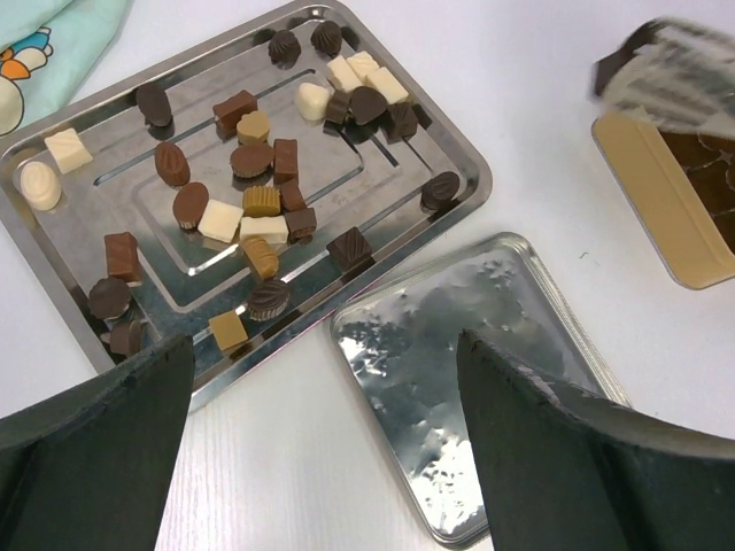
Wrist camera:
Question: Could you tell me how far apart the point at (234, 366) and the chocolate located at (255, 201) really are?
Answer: 123 mm

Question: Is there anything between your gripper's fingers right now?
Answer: No, my fingers are open and not holding anything.

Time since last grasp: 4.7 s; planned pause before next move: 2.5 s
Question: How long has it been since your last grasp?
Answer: 4.7 s

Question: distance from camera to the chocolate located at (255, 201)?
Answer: 367 mm

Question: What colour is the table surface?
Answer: The table surface is white.

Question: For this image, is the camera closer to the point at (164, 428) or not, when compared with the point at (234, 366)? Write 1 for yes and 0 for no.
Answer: 1

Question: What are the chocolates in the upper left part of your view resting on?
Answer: They are resting on a shiny metal tray.

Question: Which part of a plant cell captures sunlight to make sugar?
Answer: The chloroplast

